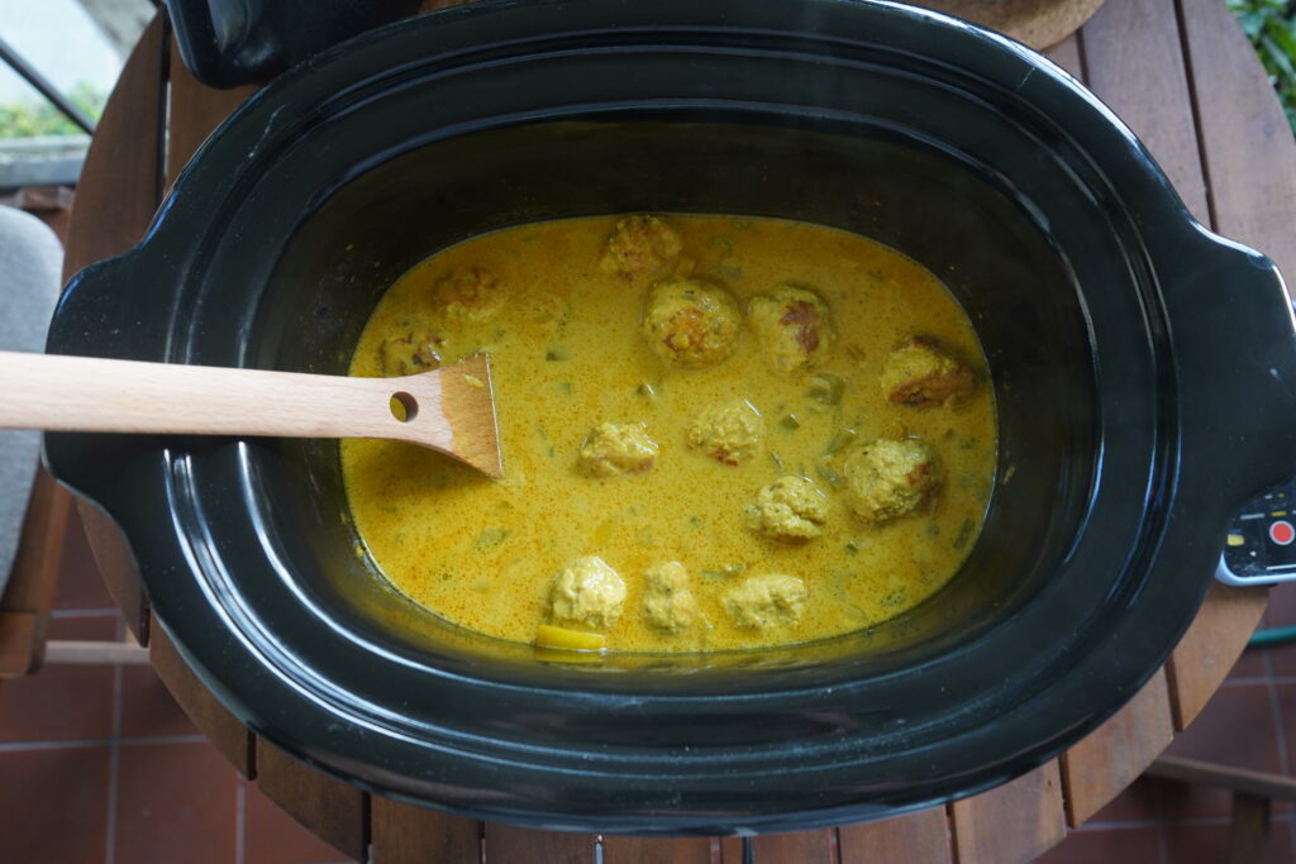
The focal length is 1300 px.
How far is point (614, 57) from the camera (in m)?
0.443
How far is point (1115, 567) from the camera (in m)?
0.427
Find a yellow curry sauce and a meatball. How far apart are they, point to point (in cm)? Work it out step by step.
Yellow curry sauce: at (680, 433), depth ≈ 54.1 cm
Meatball: at (889, 478), depth ≈ 51.6 cm
Offset in the image plane ≈ 8.4 cm
Depth offset = 54.1 - 51.6 = 2.5 cm
Total distance = √(offset in the image plane² + depth offset²) = √(8.4² + 2.5²) = 8.8 cm
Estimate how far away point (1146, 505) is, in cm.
42.8
